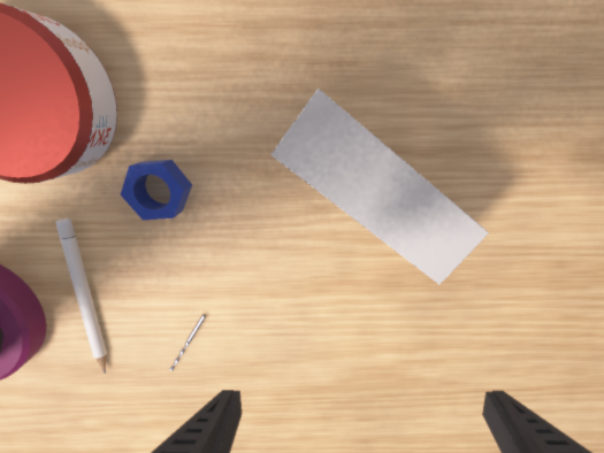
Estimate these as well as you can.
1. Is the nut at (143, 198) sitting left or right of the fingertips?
Left.
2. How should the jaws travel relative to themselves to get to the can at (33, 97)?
Left by 156 millimetres, up by 97 millimetres, forward by 107 millimetres.
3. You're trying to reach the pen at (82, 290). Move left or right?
Left.
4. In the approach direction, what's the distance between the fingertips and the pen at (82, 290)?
About 138 millimetres.
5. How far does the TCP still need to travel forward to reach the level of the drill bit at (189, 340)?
About 145 millimetres.
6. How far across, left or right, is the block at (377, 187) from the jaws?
Right by 12 millimetres.
